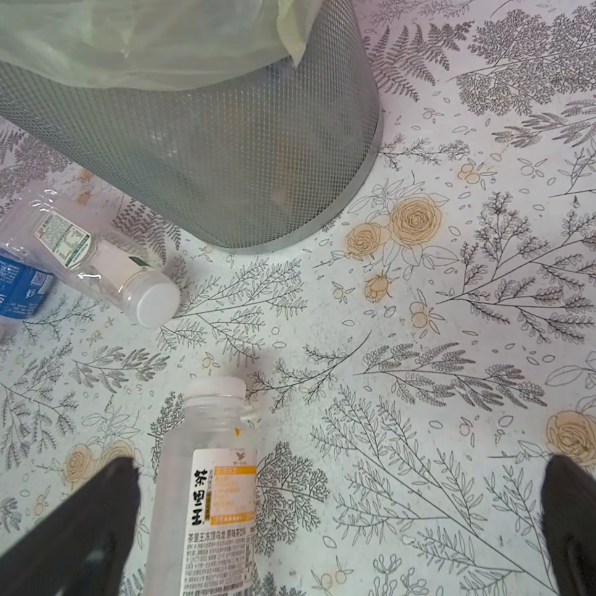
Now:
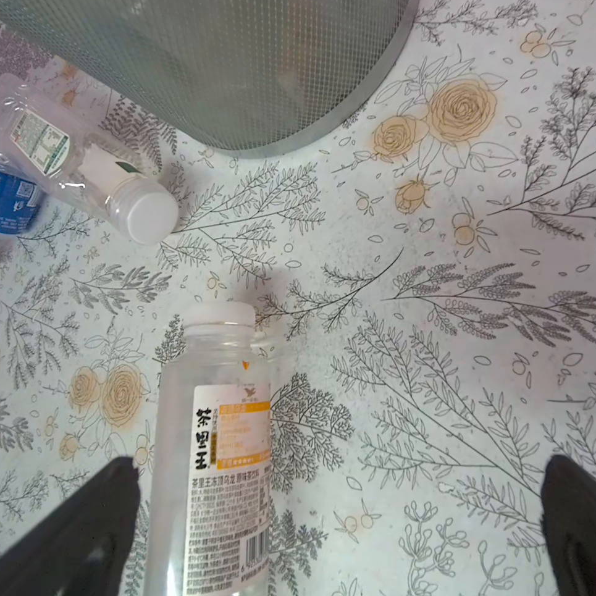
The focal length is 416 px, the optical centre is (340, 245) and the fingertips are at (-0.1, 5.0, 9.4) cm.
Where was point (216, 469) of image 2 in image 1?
[209, 525]
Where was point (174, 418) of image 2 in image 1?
[172, 483]
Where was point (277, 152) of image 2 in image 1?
[267, 250]
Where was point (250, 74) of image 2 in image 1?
[250, 193]
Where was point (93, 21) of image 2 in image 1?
[132, 155]
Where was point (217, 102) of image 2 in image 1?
[222, 212]
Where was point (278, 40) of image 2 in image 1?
[272, 170]
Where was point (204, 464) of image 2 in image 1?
[199, 520]
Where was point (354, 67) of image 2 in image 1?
[331, 188]
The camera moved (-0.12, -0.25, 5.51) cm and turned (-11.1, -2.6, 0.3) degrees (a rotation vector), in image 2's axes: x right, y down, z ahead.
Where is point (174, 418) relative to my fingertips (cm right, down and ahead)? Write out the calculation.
In image 1: (172, 483)
Lens distortion: small, but non-square pixels can throw off triangulation
Depth ≈ 20.2 cm
Right of the camera ≈ -8.1 cm
Down from the camera ≈ 7.9 cm
Offset = (right, down, depth) − fingertips = (-8.1, 7.9, 20.2) − (-0.1, 5.0, 9.4) = (-8.0, 2.9, 10.8) cm
Is that point where the fingertips would close? no
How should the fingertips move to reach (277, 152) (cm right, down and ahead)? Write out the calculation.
In image 1: (267, 250)
Lens distortion: small, but non-square pixels can throw off triangulation
Depth ≈ 28.3 cm
Right of the camera ≈ -4.3 cm
Down from the camera ≈ -6.0 cm
Offset = (right, down, depth) − fingertips = (-4.3, -6.0, 28.3) − (-0.1, 5.0, 9.4) = (-4.2, -11.0, 18.9) cm
Is that point where the fingertips would close? no
